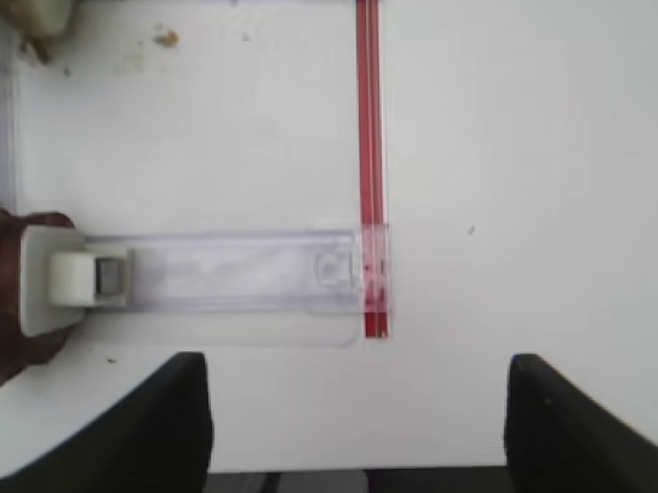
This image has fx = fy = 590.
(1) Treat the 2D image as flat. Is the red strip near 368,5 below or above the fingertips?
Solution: above
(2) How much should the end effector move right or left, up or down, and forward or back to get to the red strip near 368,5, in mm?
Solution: 5 millimeters right, 73 millimeters up, 185 millimeters forward
